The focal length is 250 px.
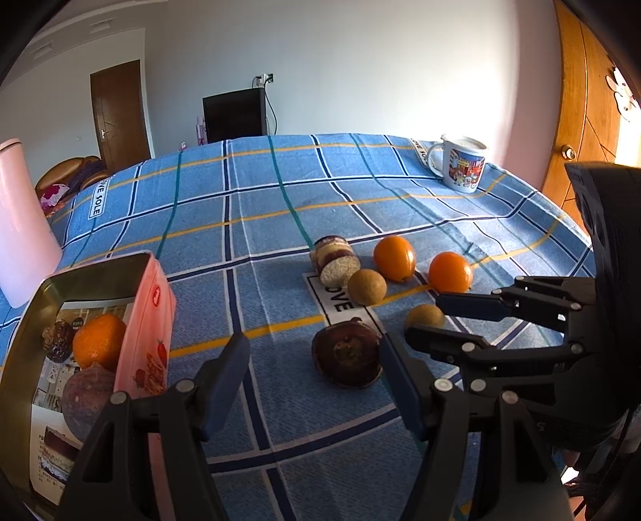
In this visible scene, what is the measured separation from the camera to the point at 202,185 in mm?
314

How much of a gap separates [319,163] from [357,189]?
0.273ft

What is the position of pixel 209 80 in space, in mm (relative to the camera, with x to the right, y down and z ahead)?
(-946, -1767, 1558)

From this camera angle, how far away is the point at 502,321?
0.517ft

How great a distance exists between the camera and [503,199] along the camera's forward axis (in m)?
0.340

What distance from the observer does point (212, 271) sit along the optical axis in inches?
7.83

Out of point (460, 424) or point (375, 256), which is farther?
point (375, 256)

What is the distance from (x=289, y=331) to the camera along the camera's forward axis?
156 mm

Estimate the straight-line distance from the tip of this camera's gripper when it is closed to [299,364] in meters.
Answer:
0.022

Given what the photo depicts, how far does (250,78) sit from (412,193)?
69.12 inches

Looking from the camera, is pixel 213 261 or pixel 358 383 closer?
pixel 358 383

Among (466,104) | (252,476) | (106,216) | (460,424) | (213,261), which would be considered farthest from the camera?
(466,104)

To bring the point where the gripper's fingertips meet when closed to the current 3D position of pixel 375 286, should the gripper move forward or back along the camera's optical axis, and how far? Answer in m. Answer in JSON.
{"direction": "forward", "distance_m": 0.036}

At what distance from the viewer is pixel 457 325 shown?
0.161m

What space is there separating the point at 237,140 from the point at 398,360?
0.404 m

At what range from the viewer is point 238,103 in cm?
131.4

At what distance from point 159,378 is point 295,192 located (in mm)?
277

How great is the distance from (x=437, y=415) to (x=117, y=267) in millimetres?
217

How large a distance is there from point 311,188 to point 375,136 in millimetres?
218

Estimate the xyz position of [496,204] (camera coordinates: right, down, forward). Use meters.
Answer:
(0.334, -0.126, 0.341)

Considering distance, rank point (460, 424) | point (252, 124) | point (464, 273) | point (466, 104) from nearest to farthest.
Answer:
point (460, 424)
point (464, 273)
point (466, 104)
point (252, 124)

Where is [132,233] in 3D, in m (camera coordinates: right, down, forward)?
(-0.234, -0.053, 0.251)

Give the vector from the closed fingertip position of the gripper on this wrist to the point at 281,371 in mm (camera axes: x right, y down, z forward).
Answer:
(-19, 22, 4)

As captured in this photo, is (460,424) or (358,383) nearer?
(460,424)

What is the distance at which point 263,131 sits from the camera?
1359 mm

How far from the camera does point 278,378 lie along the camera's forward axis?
131 mm

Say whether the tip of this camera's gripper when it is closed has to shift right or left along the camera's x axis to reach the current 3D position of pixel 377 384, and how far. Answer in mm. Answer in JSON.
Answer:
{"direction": "right", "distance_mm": 38}
